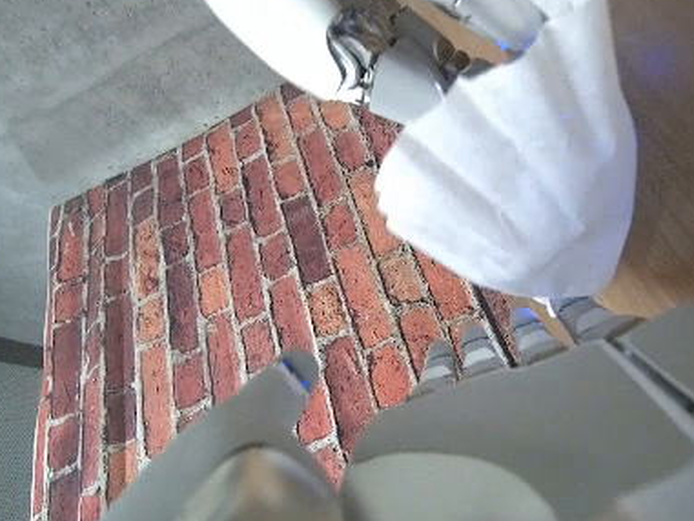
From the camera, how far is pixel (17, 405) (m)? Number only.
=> 1.536
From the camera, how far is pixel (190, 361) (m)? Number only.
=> 0.793
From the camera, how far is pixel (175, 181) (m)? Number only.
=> 1.018
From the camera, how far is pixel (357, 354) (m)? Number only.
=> 0.673
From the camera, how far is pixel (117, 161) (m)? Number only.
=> 1.130
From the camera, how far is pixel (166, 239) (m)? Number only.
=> 0.948
